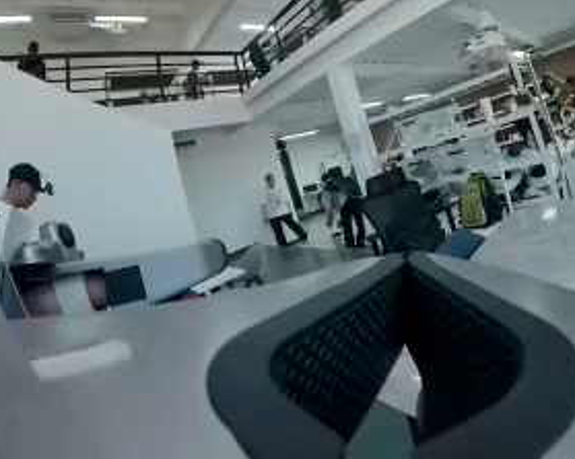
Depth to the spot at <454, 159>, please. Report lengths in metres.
Looks like 2.545 m.

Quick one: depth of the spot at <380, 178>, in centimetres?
Somewhere near 240.3 cm.

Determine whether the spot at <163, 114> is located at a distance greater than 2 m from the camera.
yes

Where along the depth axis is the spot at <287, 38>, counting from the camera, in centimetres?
About 412.2 cm.

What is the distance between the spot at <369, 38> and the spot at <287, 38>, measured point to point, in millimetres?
It's about 1897 mm.

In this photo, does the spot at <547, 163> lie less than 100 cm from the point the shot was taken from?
no

